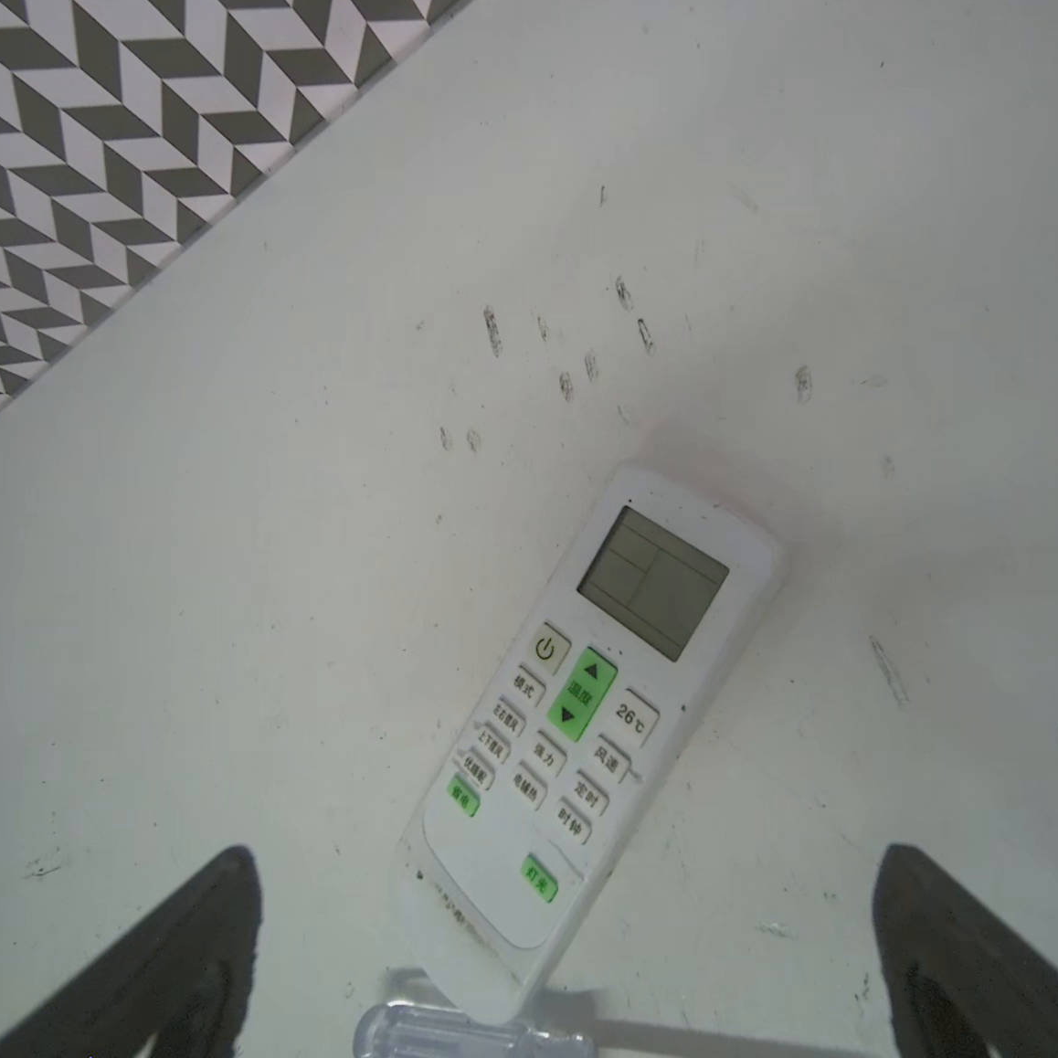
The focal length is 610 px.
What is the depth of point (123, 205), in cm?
33.6
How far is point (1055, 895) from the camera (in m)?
0.122
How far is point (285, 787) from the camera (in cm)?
22.9
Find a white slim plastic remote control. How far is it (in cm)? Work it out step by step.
Pixel: (666, 580)
Opposite edges: (431, 977), (712, 501)
Span in the image = √((712 - 431)² + (977 - 501)²) = 553 px
Real span ≈ 14.9 cm
Depth = focal length × real span / span in the image = 610 × 14.9 / 553 = 16.4 cm
